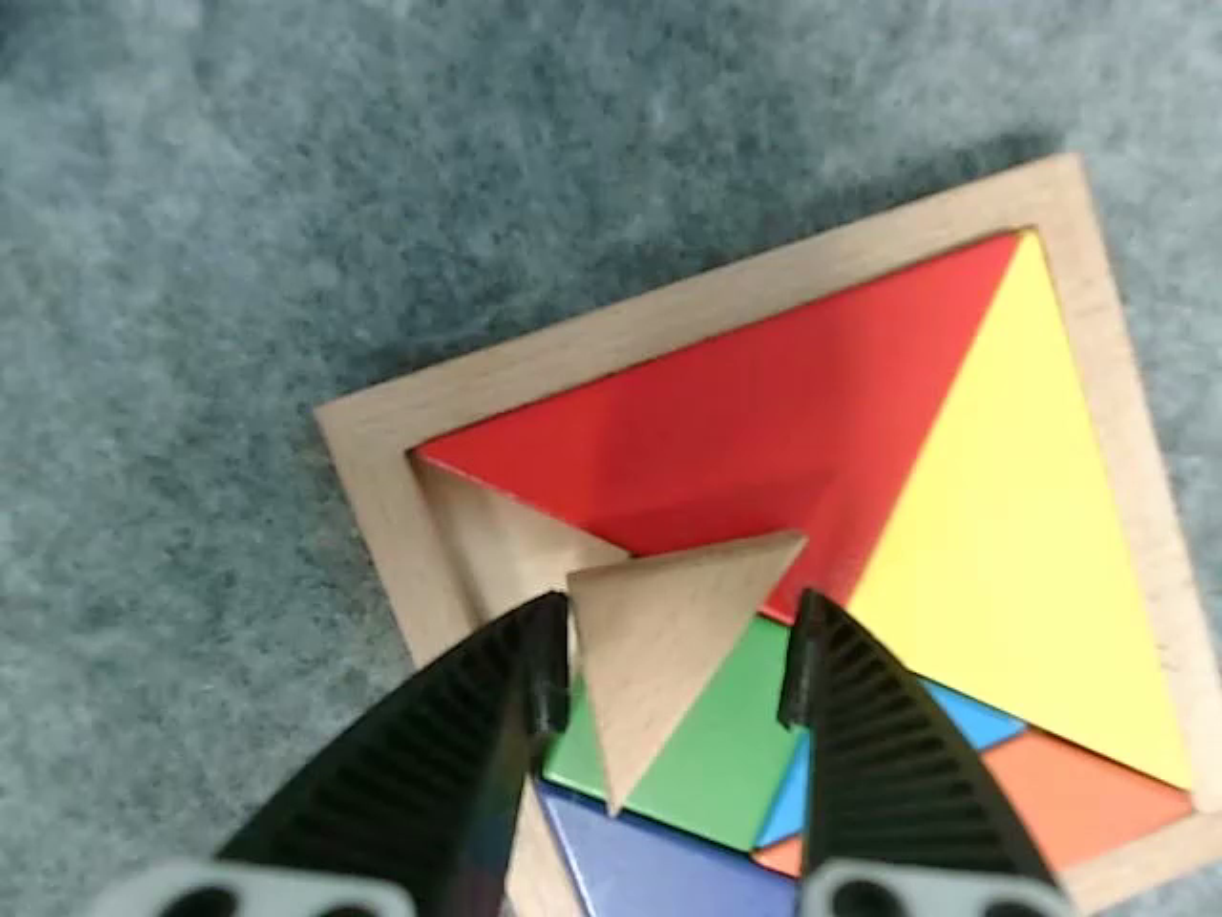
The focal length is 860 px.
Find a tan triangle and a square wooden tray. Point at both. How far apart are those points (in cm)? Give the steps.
Tan triangle: pixel (659, 619), depth ≈ 11.8 cm
Square wooden tray: pixel (375, 425), depth ≈ 12.4 cm
Offset in the image plane ≈ 4.9 cm
Depth offset = 12.4 − 11.8 = 0.6 cm
Total distance = √(offset in the image plane² + depth offset²) = √(4.9² + 0.6²) = 4.9 cm
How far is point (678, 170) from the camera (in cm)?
13.5
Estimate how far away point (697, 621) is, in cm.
11.8
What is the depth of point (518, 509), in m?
0.134
